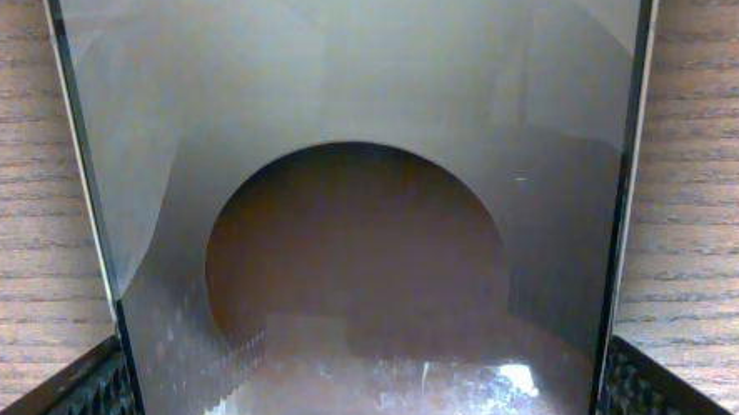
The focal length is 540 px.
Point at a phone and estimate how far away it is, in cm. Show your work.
Position in the image: (357, 75)
Edge pixels: (87, 198), (630, 188)
Span in the image = sqrt((630 - 87)^2 + (198 - 188)^2) = 543 px
Real span ≈ 7.7 cm
Distance = focal length * real span / span in the image = 540 * 7.7 / 543 = 7.7 cm
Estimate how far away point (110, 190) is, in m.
0.076
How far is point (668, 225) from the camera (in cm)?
8.6
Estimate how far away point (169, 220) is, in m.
0.078
